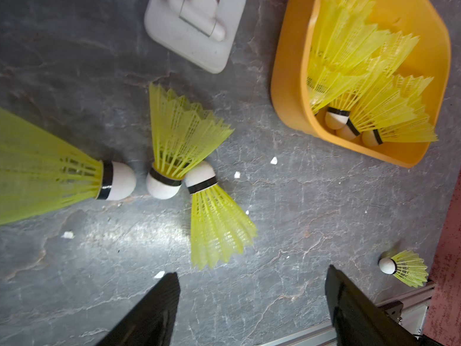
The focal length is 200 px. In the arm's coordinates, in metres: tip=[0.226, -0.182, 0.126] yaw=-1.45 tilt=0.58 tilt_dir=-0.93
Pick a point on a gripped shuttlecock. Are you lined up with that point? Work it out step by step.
Gripped shuttlecock: at (34, 175)
Spot straight below the gripper: (204, 217)
Offset right in the image ≈ -0.091 m
Offset up in the image ≈ 0.045 m
Image right, in the arm's axes = (cos(yaw), sin(yaw)) = (cos(-1.45), sin(-1.45)) = (0.121, -0.993)
Image up, in the arm's axes = (-sin(yaw), cos(yaw)) = (0.993, 0.121)
Move = offset right × image right + offset up × image up = -0.091 × (0.121, -0.993) + 0.045 × (0.993, 0.121) = (0.034, 0.096) m
New position = tip + move = (0.226, -0.182) + (0.034, 0.096) = (0.260, -0.086) m
Length of the move = √(0.034² + 0.096²) = 0.102 m
Lined up (within 0.02 m)? 0.102 ≥ 0.02, so no
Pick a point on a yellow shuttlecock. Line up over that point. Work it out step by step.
Yellow shuttlecock: at (406, 266)
Spot straight below the gripper: (204, 217)
Offset right in the image ≈ 0.384 m
Offset up in the image ≈ -0.180 m
Image right, in the arm's axes = (cos(yaw), sin(yaw)) = (cos(-1.45), sin(-1.45)) = (0.121, -0.993)
Image up, in the arm's axes = (-sin(yaw), cos(yaw)) = (0.993, 0.121)
Move = offset right × image right + offset up × image up = 0.384 × (0.121, -0.993) + (-0.180) × (0.993, 0.121) = (-0.132, -0.403) m
New position = tip + move = (0.226, -0.182) + (-0.132, -0.403) = (0.094, -0.585) m
Length of the move = √((-0.132)² + (-0.403)²) = 0.424 m
Already lined up (within 0.02 m)? 0.424 ≥ 0.02, so no
